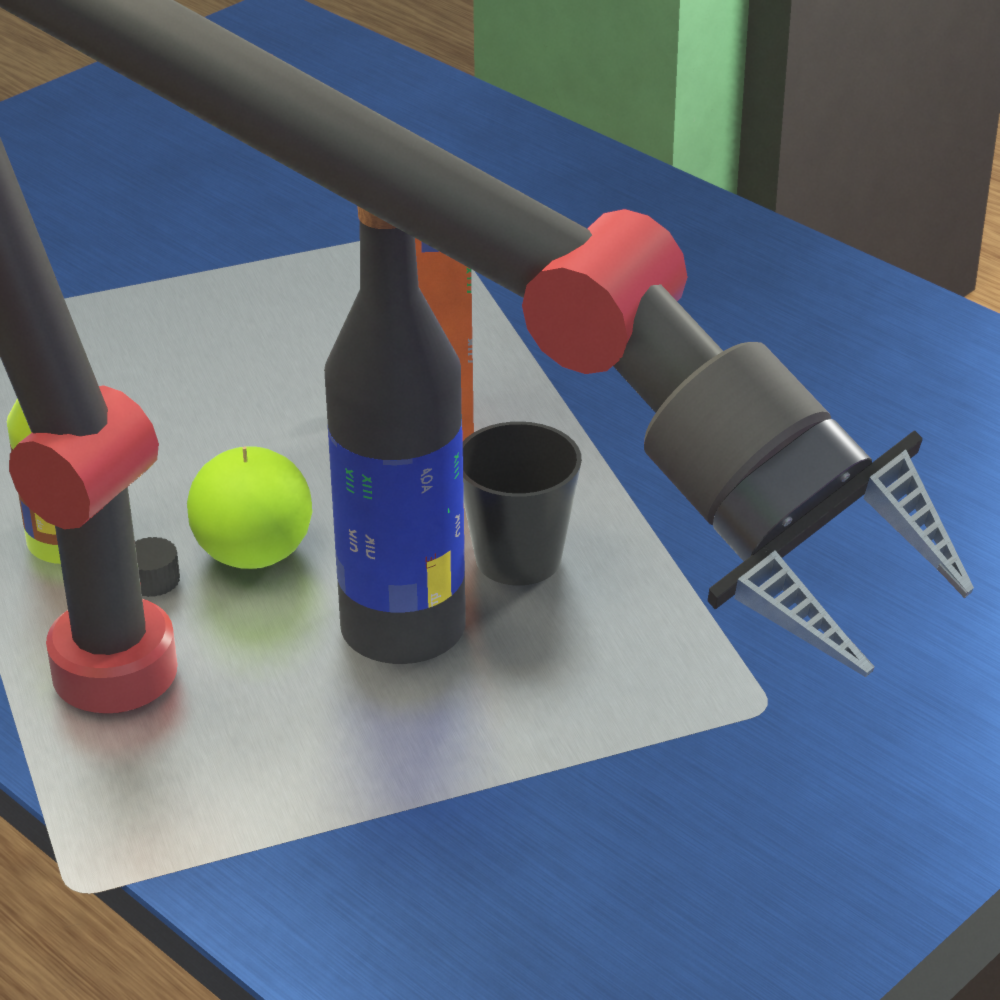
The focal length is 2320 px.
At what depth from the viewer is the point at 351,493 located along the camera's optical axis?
1.309 m

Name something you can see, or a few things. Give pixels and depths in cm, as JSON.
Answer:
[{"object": "cup", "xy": [519, 521], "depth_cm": 139.1}]

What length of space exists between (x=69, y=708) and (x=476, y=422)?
367 mm

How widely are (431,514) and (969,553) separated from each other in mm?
363

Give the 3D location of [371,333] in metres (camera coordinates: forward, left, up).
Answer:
(1.254, 0.069, 0.090)

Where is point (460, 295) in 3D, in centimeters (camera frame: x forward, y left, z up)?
(143.6, 2.4, 12.6)

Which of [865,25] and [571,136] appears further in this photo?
[865,25]

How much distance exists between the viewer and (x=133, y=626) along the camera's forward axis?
132.9 centimetres

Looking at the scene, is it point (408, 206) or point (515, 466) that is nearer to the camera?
point (408, 206)

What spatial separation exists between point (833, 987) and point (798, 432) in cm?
31.5

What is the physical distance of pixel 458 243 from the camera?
1085mm

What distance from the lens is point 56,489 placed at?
49.16 inches

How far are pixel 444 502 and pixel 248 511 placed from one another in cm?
14.6

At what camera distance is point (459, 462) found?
131.8cm

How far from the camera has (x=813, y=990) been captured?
117.6cm

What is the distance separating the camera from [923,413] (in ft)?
5.171

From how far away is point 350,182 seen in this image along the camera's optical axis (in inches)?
42.85

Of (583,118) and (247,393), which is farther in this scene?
(583,118)
